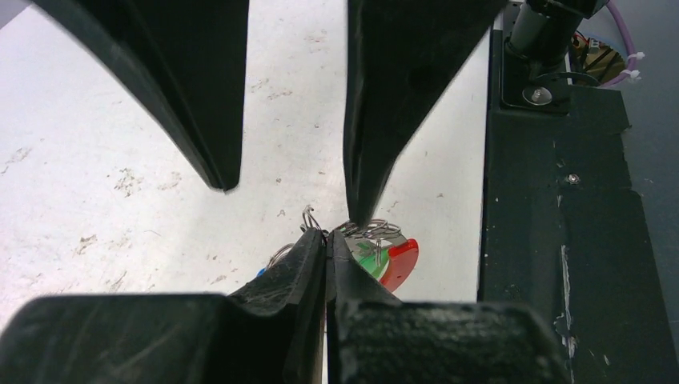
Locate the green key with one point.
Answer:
(370, 261)

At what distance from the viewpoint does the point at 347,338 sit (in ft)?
0.10

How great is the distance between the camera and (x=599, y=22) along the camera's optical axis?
1.464 ft

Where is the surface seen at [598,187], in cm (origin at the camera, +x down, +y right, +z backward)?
(-0.8, 24.2, -31.8)

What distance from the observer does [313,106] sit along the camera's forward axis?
395mm

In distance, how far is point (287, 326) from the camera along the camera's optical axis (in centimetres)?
6.1

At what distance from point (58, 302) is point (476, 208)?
0.32m

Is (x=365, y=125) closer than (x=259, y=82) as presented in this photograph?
Yes

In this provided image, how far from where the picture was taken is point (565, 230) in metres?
0.30

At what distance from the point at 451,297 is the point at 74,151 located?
1.369 feet

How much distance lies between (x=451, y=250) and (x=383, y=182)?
0.713 ft

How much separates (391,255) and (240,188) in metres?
0.21

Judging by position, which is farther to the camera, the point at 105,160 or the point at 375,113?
the point at 105,160

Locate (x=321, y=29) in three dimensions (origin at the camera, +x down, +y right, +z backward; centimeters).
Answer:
(-22.8, -2.2, -47.0)

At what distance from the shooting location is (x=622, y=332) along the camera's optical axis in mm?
255

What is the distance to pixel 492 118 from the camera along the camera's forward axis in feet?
1.21

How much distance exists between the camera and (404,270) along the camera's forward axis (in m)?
0.20

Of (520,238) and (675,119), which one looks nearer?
(520,238)
